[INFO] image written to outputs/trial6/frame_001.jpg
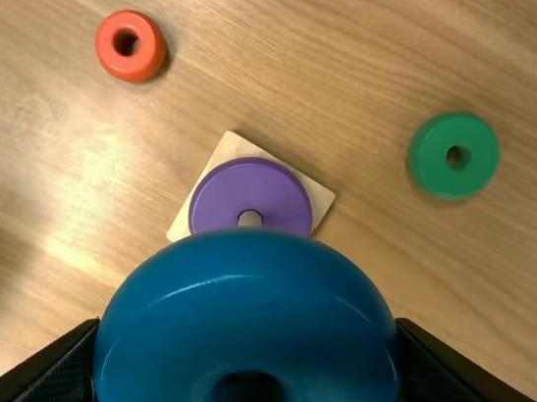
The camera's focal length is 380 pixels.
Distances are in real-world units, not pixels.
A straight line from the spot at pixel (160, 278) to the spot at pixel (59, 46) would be 0.241 m long.
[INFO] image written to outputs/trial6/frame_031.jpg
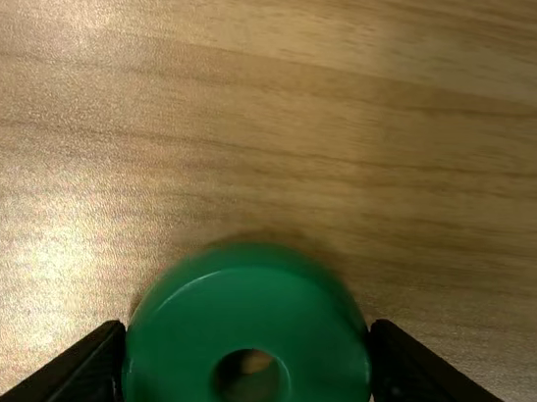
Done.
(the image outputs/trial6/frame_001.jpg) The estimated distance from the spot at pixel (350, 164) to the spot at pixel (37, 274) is 0.241 m.
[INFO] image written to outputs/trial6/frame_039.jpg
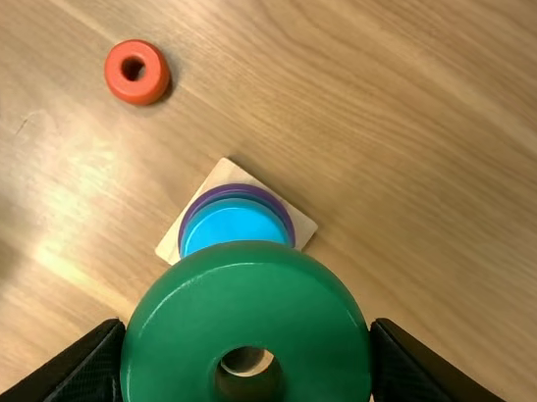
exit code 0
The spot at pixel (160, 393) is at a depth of 0.080 m.
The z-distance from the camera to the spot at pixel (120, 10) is 0.265 m.
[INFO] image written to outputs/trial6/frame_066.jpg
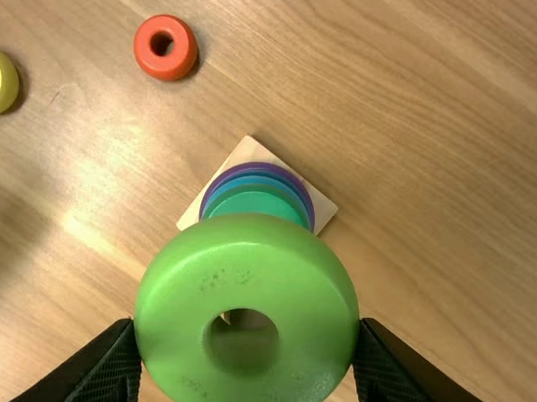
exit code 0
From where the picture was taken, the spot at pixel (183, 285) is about 0.086 m away.
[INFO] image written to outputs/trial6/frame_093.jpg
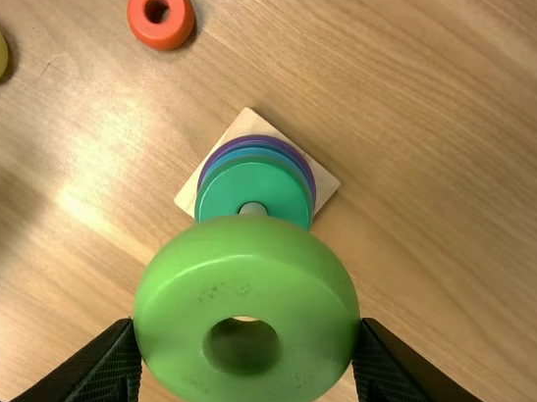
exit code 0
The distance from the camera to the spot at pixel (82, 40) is 0.261 m.
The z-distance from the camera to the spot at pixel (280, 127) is 0.276 m.
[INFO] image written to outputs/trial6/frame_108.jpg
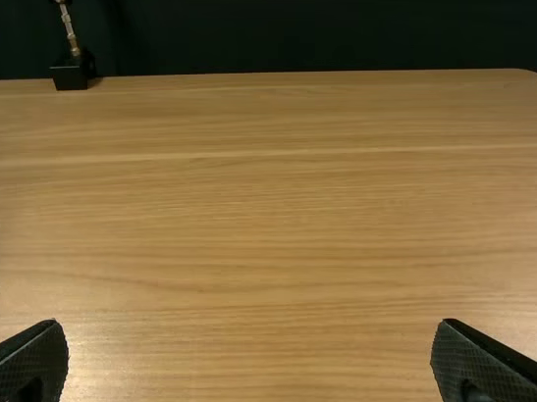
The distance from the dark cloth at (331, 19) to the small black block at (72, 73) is 0.409 m.
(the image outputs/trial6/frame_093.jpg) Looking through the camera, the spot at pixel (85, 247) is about 0.286 m away.
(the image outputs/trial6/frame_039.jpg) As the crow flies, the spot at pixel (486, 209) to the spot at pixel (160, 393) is 0.298 m.
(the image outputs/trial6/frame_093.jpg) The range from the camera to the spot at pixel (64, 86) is 0.266 m.
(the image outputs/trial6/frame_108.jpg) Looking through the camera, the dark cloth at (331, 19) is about 0.621 m away.
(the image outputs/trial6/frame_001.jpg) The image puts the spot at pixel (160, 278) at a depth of 0.076 m.
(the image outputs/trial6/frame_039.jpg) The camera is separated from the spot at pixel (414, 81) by 0.291 m.
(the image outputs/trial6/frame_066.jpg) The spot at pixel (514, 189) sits 0.294 m from the camera.
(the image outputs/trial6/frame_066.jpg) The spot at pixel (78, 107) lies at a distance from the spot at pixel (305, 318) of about 0.260 m.
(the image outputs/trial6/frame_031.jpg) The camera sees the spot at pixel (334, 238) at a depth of 0.101 m.
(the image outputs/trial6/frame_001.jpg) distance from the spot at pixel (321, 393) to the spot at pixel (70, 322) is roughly 0.256 m
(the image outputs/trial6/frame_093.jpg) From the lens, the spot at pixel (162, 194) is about 0.281 m away.
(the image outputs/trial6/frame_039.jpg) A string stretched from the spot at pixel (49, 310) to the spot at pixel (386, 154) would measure 0.280 m.
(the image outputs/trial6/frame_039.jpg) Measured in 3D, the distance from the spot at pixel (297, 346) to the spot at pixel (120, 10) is 0.273 m.
